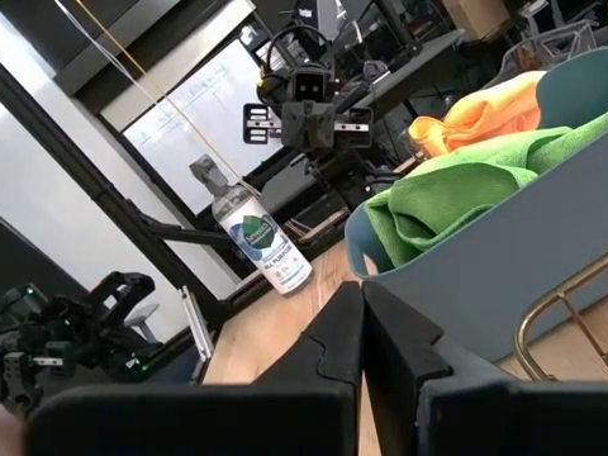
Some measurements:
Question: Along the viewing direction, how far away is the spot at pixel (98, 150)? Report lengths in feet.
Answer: 10.9 feet

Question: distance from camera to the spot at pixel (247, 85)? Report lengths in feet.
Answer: 10.9 feet

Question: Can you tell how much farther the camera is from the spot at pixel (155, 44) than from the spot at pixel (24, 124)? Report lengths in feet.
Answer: 8.1 feet

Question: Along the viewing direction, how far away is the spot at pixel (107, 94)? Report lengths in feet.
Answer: 10.7 feet

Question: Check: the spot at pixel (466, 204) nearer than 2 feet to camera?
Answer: yes

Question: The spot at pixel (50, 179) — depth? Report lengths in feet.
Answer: 10.2 feet

